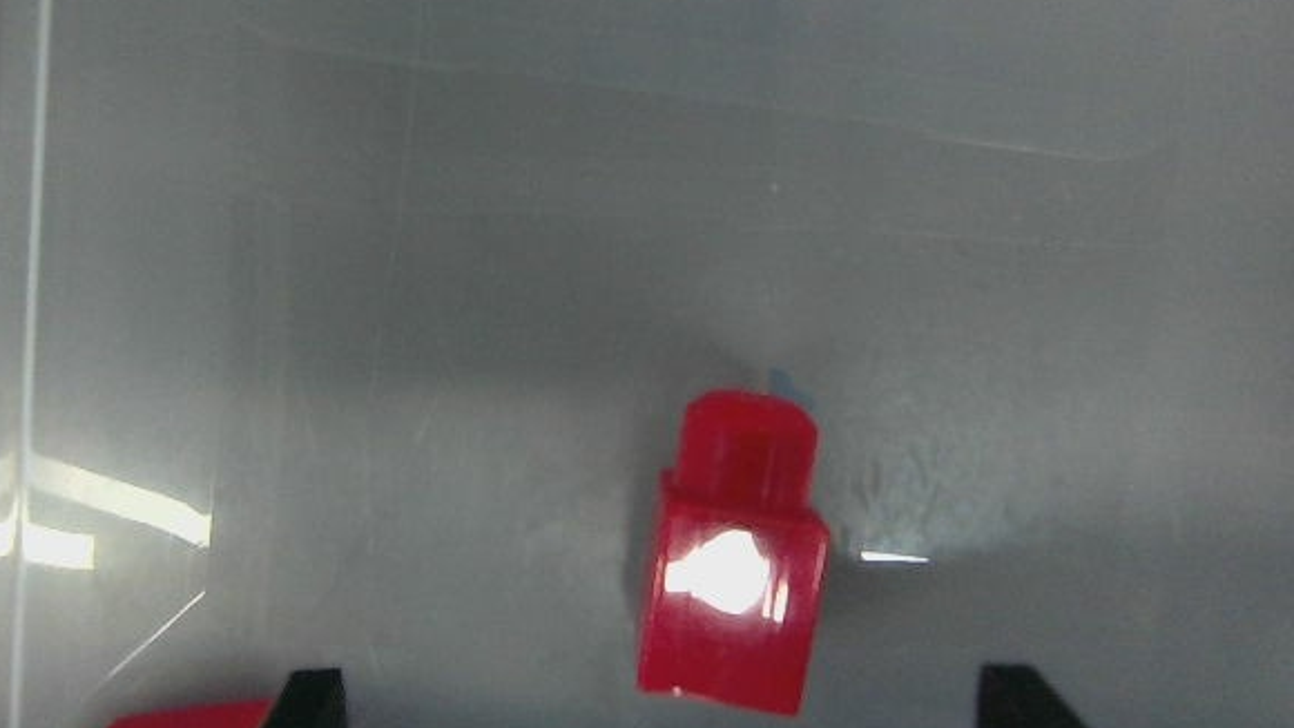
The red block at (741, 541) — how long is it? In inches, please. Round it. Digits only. 2
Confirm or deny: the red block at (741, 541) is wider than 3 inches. Nope
